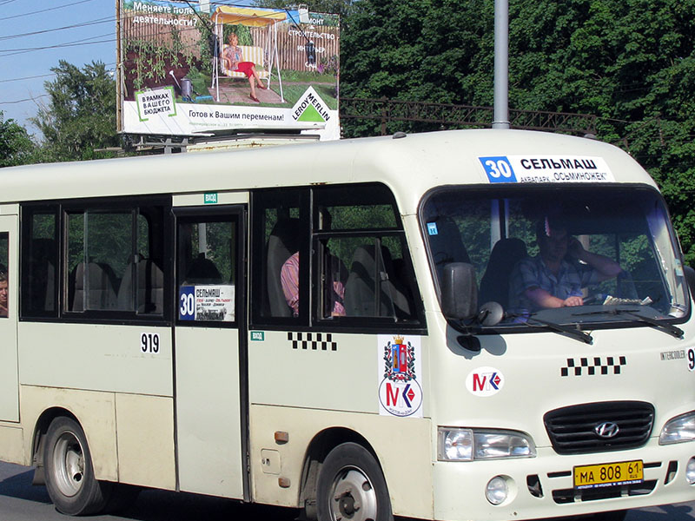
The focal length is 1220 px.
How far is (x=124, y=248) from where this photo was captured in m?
9.56

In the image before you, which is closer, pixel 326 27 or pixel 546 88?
pixel 326 27

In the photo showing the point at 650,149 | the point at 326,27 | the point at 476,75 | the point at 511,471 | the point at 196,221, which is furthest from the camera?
the point at 476,75

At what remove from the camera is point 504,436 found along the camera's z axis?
702cm

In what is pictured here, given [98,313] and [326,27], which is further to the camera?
[326,27]

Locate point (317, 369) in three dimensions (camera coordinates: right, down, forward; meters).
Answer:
(-0.19, 0.70, 7.89)

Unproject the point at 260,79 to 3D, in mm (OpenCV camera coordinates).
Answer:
(-2670, -5538, 37379)

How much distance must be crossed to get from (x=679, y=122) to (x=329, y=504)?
40.6 m

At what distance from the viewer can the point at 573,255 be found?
768cm

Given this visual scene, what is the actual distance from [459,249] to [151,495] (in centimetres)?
502

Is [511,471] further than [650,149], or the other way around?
[650,149]

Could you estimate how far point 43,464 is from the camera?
10.3 meters

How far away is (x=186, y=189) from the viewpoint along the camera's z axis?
29.6ft

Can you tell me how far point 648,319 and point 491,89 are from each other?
49.5 metres

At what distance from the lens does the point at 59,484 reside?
1013 centimetres

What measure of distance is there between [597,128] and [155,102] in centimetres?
2050

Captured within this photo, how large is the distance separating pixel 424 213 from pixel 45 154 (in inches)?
2235

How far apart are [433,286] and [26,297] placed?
15.1 ft

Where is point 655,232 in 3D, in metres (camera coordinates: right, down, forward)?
(2.02, -0.18, 8.05)

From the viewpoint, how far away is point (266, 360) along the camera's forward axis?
8.24 metres

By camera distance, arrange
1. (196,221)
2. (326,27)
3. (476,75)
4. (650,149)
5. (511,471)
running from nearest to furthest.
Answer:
1. (511,471)
2. (196,221)
3. (326,27)
4. (650,149)
5. (476,75)

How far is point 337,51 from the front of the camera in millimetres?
39241

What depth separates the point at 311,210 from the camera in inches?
320
